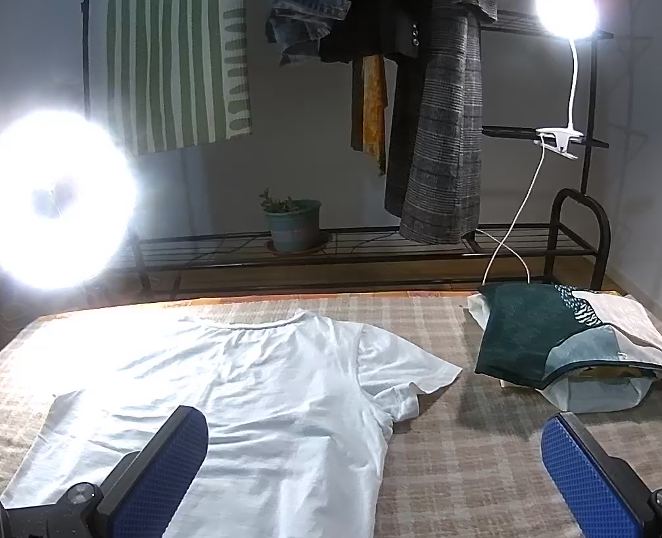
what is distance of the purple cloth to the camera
purple cloth not visible

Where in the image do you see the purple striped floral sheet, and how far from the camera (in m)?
purple striped floral sheet not found

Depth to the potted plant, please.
1.030 metres

